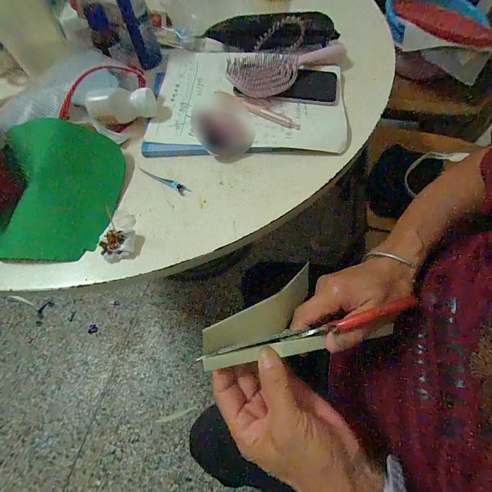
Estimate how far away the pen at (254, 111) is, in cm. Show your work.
Edge pixels: (216, 92), (299, 128)
Actual span across the line of sight ~ 13.7 cm
Apparent span = sqrt((299 - 216)**2 + (128 - 92)**2) = 90 px
Focal length ~ 270 px
Distance = focal length * actual span / apparent span = 270 * 13.7 / 90 = 41.1 cm
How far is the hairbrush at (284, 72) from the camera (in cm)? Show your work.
Edge pixels: (225, 75), (345, 59)
Actual span across the line of sight ~ 19.5 cm
Apparent span = sqrt((345 - 225)**2 + (75 - 59)**2) = 121 px
Distance = focal length * actual span / apparent span = 270 * 19.5 / 121 = 43.5 cm
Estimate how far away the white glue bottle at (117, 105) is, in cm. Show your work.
Edge pixels: (85, 105), (160, 105)
Actual span across the line of sight ~ 11.3 cm
Apparent span = 160 - 85 = 75 px
Distance = focal length * actual span / apparent span = 270 * 11.3 / 75 = 40.7 cm
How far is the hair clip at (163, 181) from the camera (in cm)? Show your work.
Edge pixels: (139, 167), (185, 194)
Actual span across the line of sight ~ 7.4 cm
Apparent span = sqrt((185 - 139)**2 + (194 - 167)**2) = 53 px
Distance = focal length * actual span / apparent span = 270 * 7.4 / 53 = 37.7 cm
